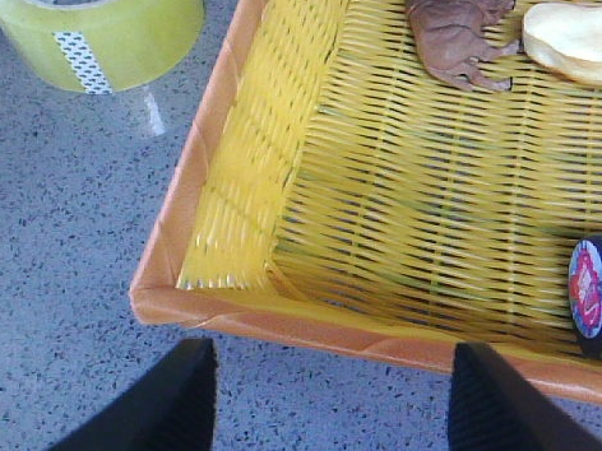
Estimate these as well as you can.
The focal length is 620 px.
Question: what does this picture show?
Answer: a yellow woven basket with an orange rim sits on a speckled grey surface, holding a brown toy animal and a few other items, with a roll of yellow tape nearby and dark gripper fingers at the bottom.

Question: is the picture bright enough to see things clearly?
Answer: yes, it's well lit

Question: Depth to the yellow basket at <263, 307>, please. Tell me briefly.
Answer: Roughly 0.198 m from the viewpoint.

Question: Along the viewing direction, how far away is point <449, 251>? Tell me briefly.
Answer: Approximately 0.255 m.

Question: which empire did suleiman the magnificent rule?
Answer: the ottoman empire

